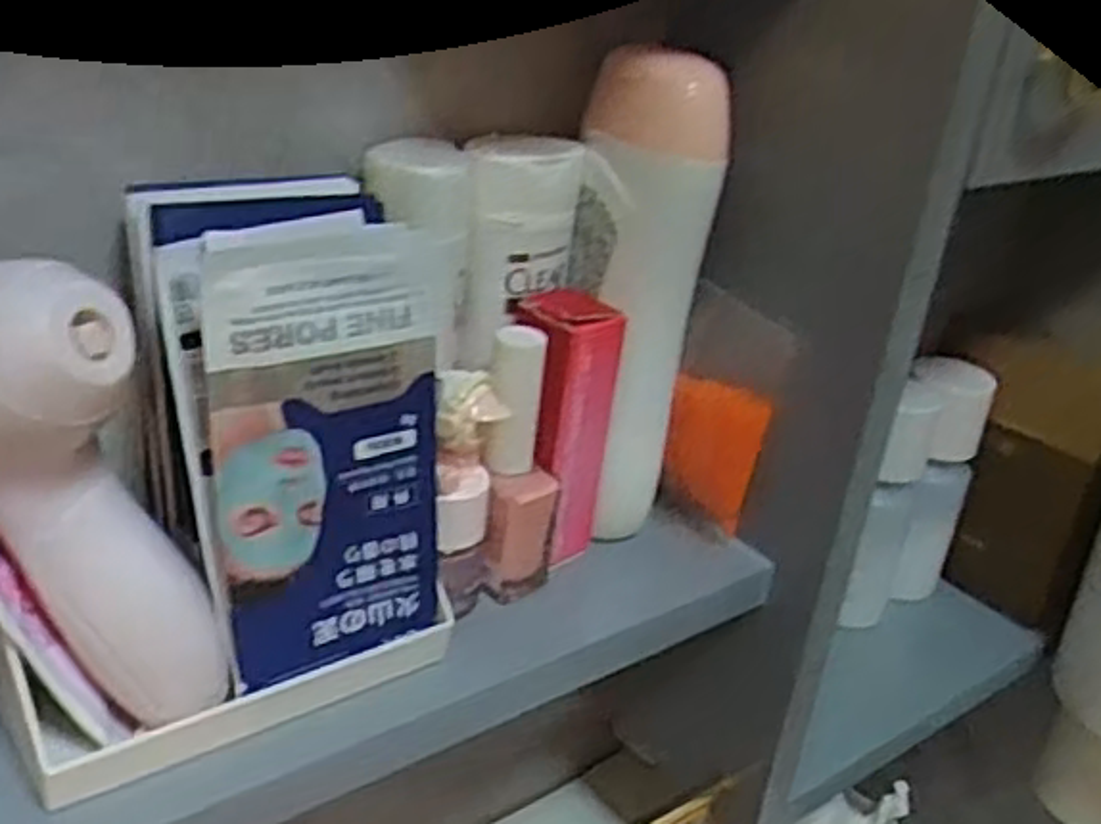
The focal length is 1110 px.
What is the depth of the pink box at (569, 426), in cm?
37.3
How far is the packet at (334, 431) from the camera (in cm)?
29.9
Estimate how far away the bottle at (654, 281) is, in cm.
37.5
